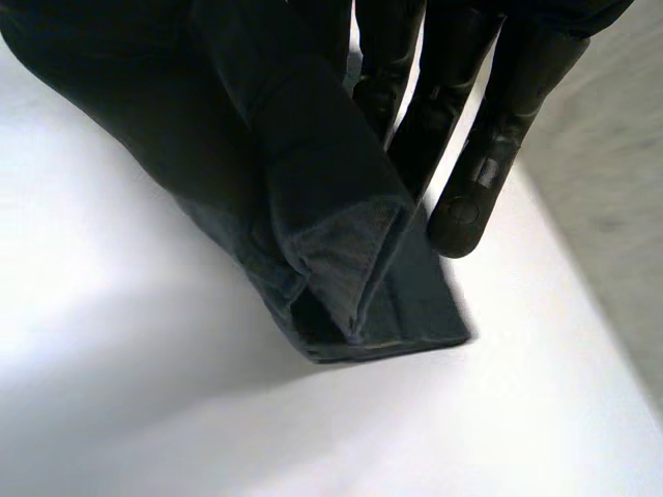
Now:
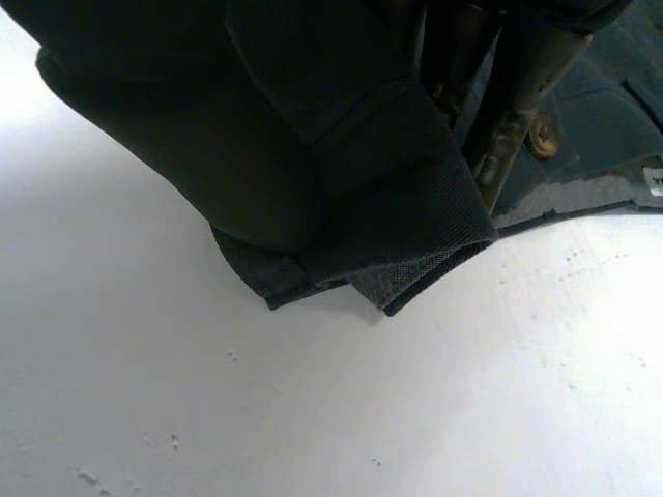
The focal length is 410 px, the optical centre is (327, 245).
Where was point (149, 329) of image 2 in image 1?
out of view
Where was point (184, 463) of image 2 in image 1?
out of view
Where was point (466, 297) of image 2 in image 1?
[205, 424]
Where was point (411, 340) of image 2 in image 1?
[162, 455]
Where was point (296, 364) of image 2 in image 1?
[80, 478]
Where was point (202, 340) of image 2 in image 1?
[18, 469]
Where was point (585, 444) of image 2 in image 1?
out of view
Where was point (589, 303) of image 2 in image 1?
[300, 419]
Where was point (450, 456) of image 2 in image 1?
out of view
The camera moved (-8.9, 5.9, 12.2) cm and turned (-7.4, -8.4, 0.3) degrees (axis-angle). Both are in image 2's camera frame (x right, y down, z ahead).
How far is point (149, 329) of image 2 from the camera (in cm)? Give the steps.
Same point in image 1: out of view, so can't triangulate
Depth ≈ 11.8 cm
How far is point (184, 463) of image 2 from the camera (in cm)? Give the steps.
Same point in image 1: out of view, so can't triangulate
Depth ≈ 11.3 cm
